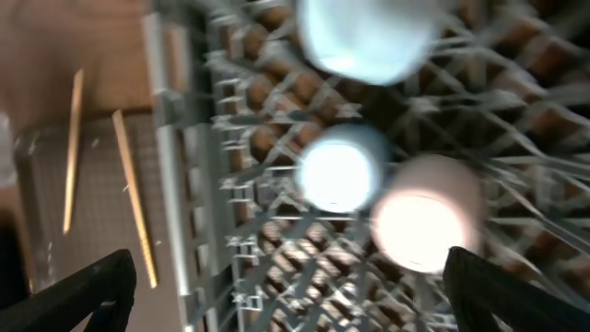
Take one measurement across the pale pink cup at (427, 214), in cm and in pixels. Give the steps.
Real size ≈ 7.0 cm
Edge pixels: (372, 214), (482, 214)
Size in pixels = 482 - 372 = 110 px
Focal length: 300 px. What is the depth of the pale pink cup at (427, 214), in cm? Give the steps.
Distance from the camera = focal length * real size / size in pixels = 300 * 7.0 / 110 = 19.1 cm
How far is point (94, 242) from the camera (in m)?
0.44
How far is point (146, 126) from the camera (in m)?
0.39
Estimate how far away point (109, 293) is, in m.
0.07
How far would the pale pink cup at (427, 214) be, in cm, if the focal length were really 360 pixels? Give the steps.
Distance from the camera = focal length * real size / size in pixels = 360 * 7.0 / 110 = 22.9 cm
